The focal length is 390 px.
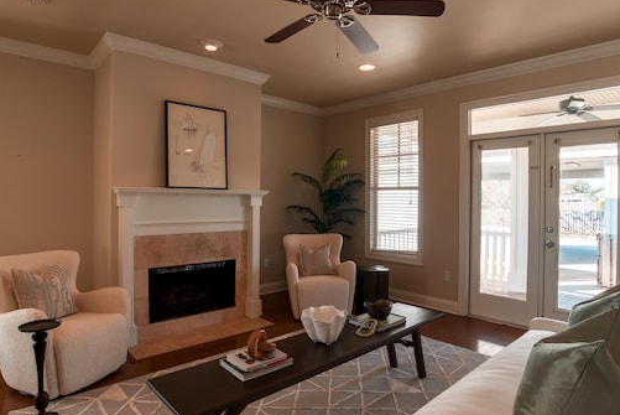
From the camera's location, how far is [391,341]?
2.40 meters

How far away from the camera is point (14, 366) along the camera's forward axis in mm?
2639

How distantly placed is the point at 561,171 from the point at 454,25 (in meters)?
1.85

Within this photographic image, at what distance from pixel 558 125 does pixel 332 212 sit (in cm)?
312

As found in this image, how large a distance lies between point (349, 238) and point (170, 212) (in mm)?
2788

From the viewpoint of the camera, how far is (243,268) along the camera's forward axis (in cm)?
439

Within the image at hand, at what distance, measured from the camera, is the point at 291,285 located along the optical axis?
419 cm

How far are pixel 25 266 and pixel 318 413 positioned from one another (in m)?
2.42

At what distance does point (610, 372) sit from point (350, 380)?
2119 millimetres

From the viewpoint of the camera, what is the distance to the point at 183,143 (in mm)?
3914

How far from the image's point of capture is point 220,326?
4081mm

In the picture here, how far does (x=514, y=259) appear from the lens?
13.3 feet

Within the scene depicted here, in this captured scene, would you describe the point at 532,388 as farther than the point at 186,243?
No

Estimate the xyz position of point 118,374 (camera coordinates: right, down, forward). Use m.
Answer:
(-1.42, 1.24, 2.99)

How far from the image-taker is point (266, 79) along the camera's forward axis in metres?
4.51

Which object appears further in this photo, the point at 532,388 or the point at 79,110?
the point at 79,110

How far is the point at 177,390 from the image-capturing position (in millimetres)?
1738

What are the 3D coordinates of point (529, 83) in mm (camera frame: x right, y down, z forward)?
(2288, -1291, 3856)

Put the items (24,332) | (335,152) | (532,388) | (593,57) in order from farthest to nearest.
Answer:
(335,152) > (593,57) > (24,332) > (532,388)

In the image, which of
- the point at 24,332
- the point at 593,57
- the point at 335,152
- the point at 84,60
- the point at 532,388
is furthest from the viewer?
the point at 335,152

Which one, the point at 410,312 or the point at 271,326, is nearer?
the point at 410,312

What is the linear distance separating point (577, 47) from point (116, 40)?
420 cm

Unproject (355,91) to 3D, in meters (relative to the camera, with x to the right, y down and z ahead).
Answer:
(0.62, -1.55, 5.06)
